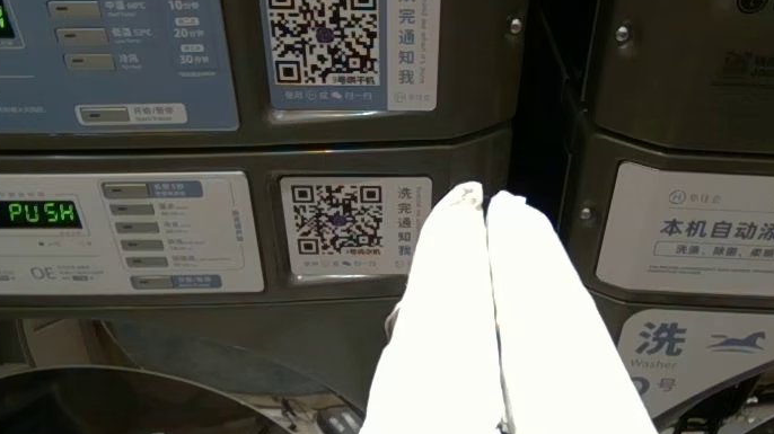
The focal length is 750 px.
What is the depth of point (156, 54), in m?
0.415
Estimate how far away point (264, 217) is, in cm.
49.6
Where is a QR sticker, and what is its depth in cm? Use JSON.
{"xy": [323, 15], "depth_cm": 41.1}
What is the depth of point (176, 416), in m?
0.661
